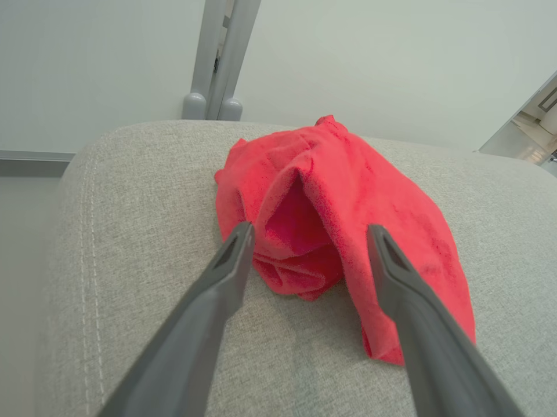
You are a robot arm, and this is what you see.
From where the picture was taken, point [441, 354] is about 5.9 centimeters away.
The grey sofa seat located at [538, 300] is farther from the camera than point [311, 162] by 13.9 centimeters.
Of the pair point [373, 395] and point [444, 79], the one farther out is point [444, 79].
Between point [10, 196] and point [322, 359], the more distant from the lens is point [10, 196].
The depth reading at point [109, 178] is 22.4 centimeters.
